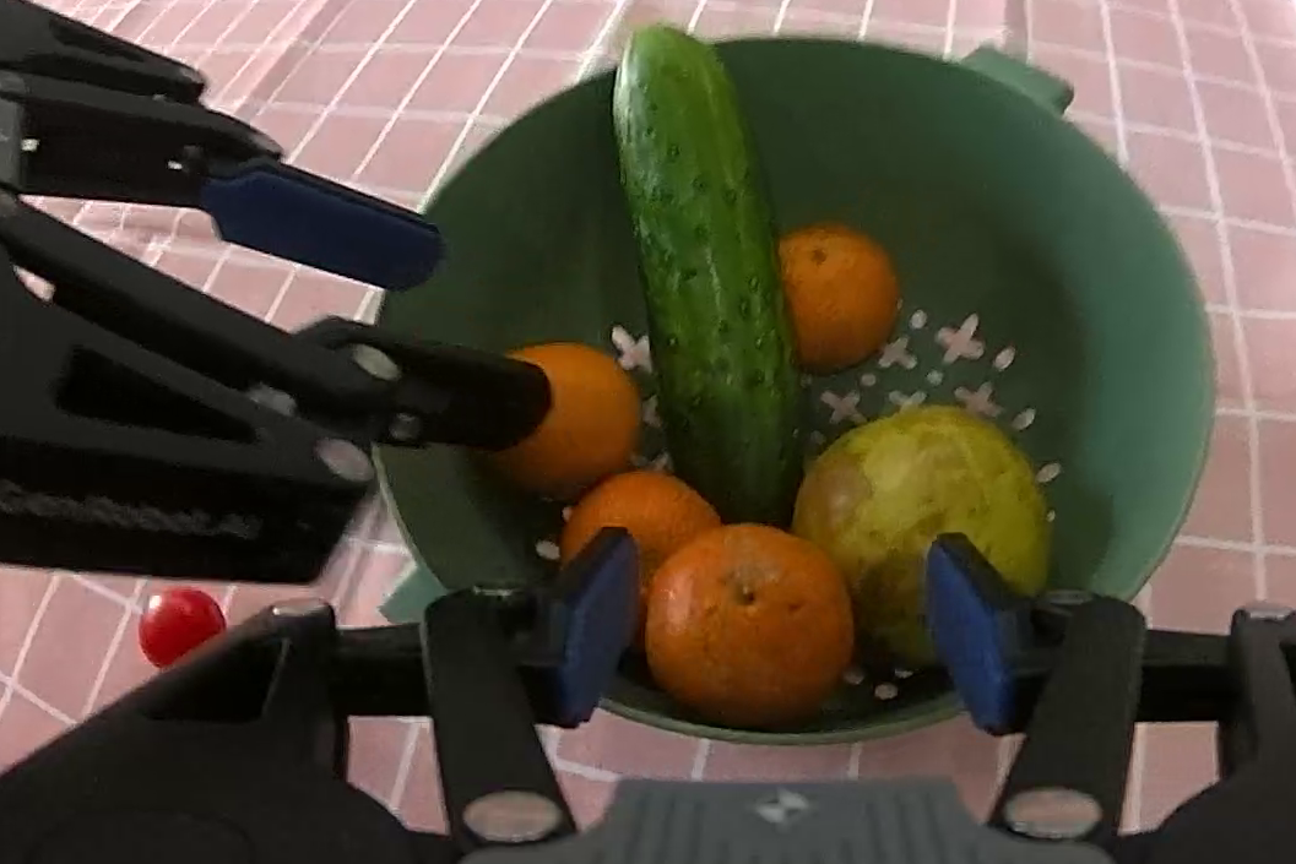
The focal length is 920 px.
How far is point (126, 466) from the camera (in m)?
0.074
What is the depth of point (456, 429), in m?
0.148
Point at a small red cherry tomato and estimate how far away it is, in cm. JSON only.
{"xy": [182, 620], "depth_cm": 21.4}
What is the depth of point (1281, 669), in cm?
7.0
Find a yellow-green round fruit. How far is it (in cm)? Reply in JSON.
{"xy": [923, 501], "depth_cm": 19.4}
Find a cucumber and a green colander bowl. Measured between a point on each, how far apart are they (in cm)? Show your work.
Cucumber: at (709, 293), depth: about 22.9 cm
Green colander bowl: at (1107, 219), depth: about 23.4 cm
Offset in the image plane: about 10.7 cm
Depth offset = 23.4 - 22.9 = 0.5 cm
Total distance = sqrt(offset in the image plane^2 + depth offset^2) = sqrt(10.7^2 + 0.5^2) = 10.7 cm
